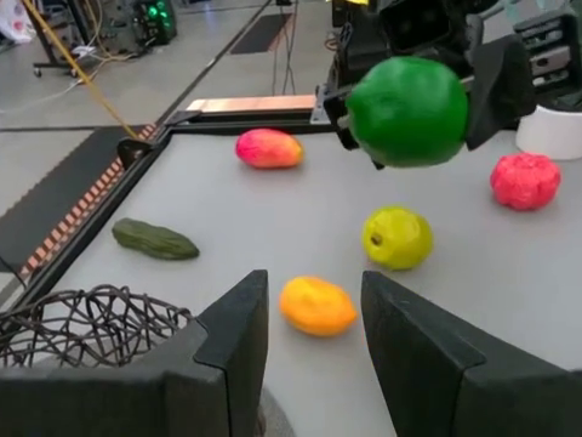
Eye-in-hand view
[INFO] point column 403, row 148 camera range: 239 mm
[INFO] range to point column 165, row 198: 615 mm
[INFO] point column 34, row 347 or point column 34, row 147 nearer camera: point column 34, row 347
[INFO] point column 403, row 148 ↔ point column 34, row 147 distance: 3245 mm
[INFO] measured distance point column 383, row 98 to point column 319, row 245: 286 mm
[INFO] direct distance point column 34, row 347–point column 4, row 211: 2334 mm
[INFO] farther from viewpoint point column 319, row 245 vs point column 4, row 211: point column 4, row 211
